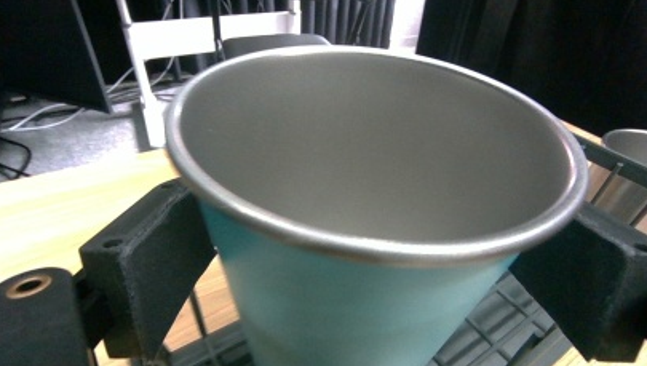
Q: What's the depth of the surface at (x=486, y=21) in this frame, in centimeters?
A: 128.1 centimeters
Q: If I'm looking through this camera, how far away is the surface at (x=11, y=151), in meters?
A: 1.368 meters
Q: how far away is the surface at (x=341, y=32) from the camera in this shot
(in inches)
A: 84.0 inches
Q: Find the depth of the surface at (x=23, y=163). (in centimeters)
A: 130.3 centimeters
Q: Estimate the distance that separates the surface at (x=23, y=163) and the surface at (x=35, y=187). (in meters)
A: 1.357 meters
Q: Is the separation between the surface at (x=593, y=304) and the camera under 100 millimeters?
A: yep
